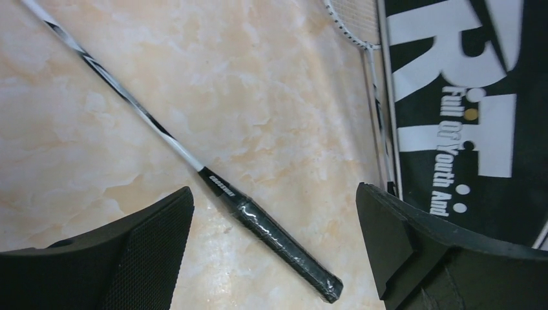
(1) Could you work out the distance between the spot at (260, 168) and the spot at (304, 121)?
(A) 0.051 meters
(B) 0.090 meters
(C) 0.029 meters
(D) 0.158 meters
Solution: (B)
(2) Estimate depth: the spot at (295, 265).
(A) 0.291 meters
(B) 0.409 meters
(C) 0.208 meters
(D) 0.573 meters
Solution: (A)
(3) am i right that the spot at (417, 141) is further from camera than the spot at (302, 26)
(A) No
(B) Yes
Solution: (A)
